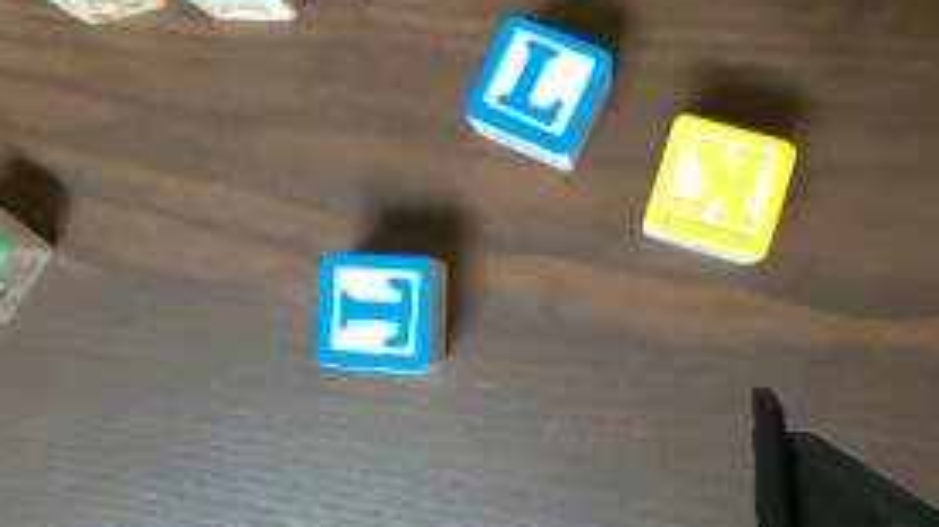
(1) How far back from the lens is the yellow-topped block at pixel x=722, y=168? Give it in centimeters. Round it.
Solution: 27
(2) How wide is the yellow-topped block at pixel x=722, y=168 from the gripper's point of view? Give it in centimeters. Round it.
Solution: 3
